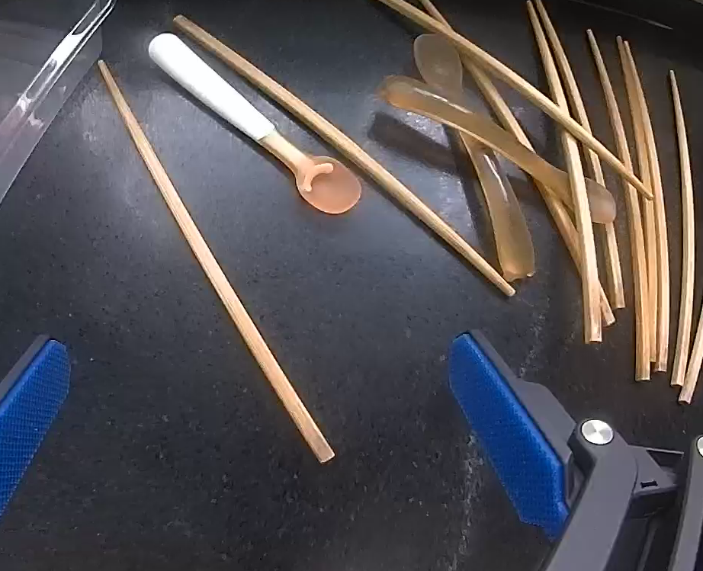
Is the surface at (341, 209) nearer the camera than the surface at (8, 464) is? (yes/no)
no

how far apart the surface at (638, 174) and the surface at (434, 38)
about 15.4 cm

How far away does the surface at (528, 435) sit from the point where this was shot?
about 8.3 cm

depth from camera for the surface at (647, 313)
about 21.9 cm

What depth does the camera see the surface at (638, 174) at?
about 25.0 cm

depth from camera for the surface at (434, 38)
about 23.8 cm

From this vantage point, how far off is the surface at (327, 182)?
about 21.4 cm

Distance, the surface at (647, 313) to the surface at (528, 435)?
about 18.8 cm

